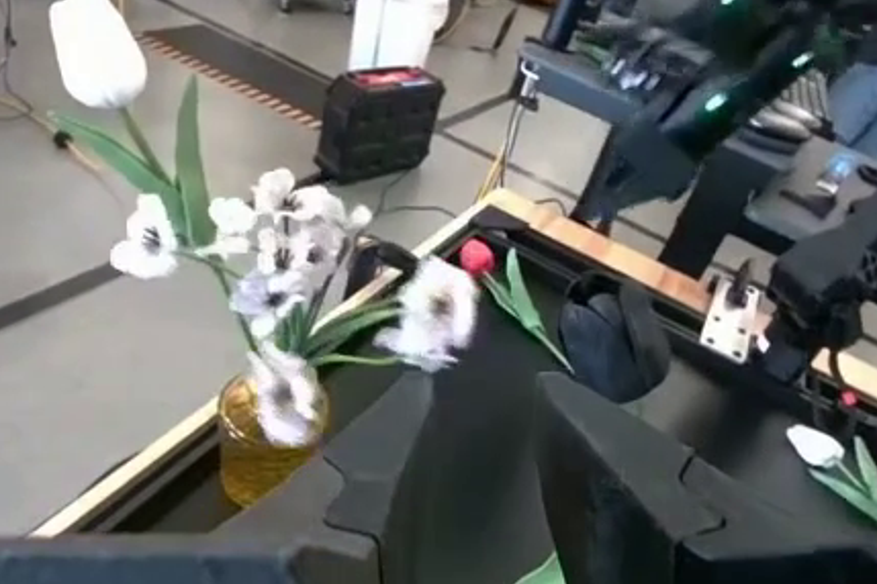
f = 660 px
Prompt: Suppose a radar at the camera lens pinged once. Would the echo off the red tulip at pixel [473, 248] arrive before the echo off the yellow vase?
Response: No

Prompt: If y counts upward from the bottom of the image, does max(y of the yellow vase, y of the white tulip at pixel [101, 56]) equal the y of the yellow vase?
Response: No

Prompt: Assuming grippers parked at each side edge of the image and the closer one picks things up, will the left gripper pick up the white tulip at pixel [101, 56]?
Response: Yes

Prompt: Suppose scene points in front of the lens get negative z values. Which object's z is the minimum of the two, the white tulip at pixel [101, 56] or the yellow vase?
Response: The yellow vase

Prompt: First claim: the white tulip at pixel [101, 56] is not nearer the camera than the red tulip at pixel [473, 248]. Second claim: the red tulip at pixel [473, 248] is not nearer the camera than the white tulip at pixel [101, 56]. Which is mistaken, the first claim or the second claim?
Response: The first claim

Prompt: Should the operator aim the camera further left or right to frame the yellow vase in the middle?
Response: Left

